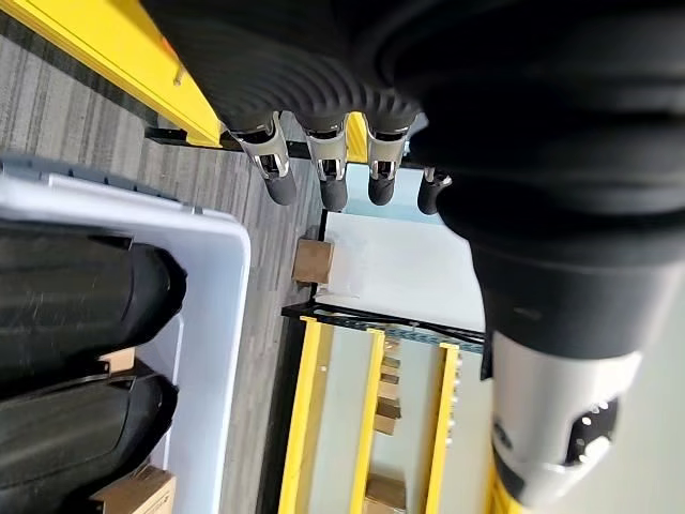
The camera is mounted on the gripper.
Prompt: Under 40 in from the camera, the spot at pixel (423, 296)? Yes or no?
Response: no

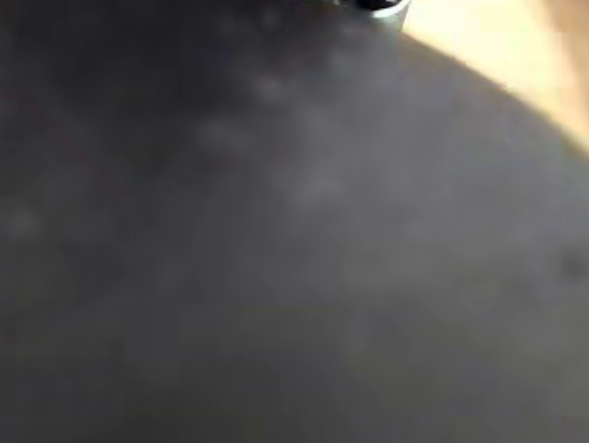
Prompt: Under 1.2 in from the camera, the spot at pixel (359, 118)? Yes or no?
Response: no

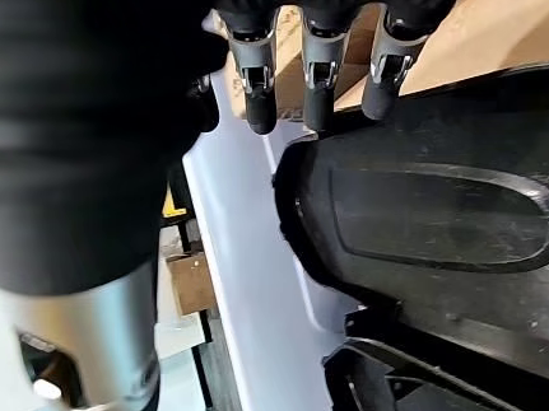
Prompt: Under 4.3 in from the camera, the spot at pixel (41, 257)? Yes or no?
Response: yes

